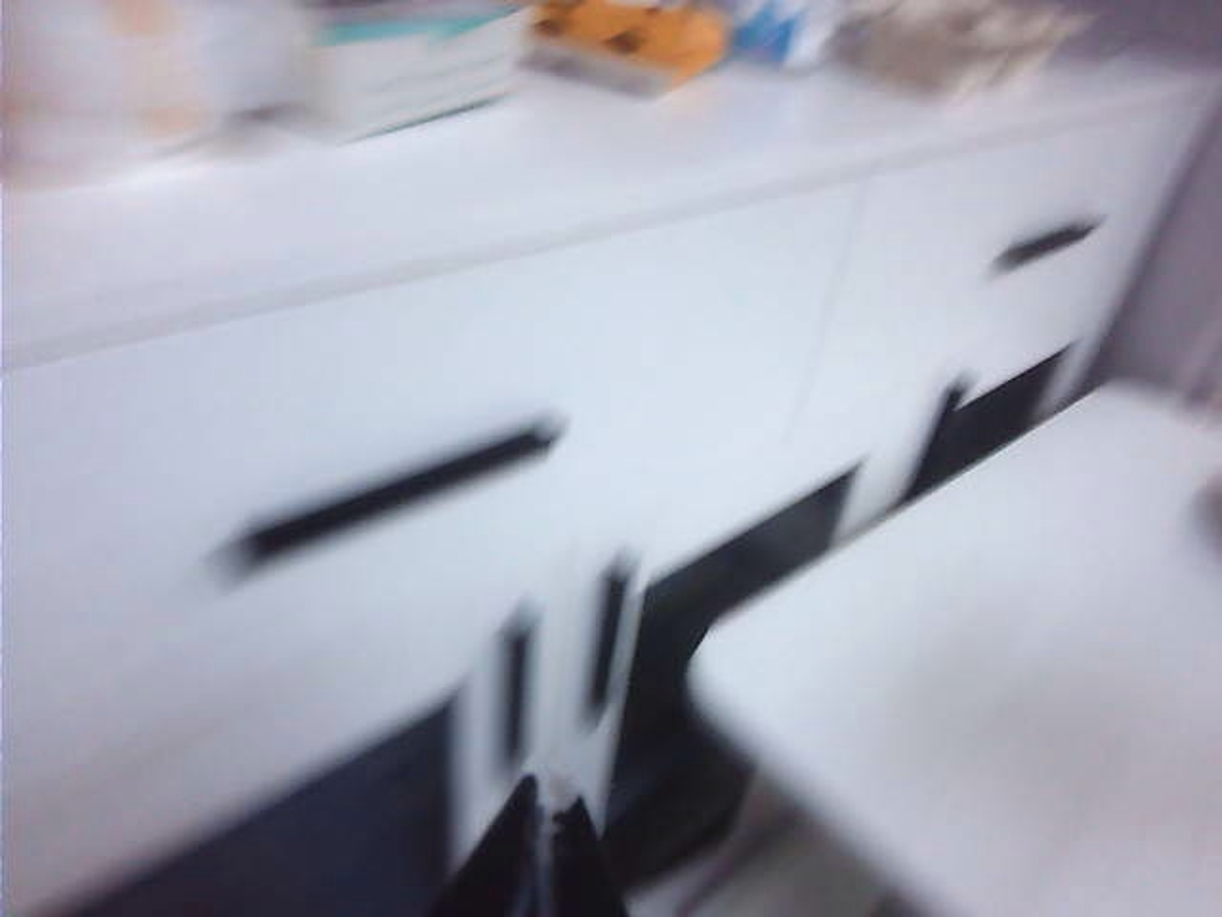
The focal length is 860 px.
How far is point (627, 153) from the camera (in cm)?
38.0
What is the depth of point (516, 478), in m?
0.419
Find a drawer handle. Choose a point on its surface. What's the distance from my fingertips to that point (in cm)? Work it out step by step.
Where the fingertips would meet: at (542, 808), depth ~ 9.5 cm
Drawer handle: at (273, 539), depth ~ 32.3 cm
Forward = object depth - fingertip depth = 32.3 - 9.5 = 22.8 cm
Right of the fingertips ~ -12.2 cm
Down from the fingertips ~ -0.9 cm
Distance = sqrt(forward**2 + right**2 + down**2) = sqrt(22.8**2 + (-12.2)**2 + (-0.9)**2) = 25.9 cm
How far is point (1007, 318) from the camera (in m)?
0.754
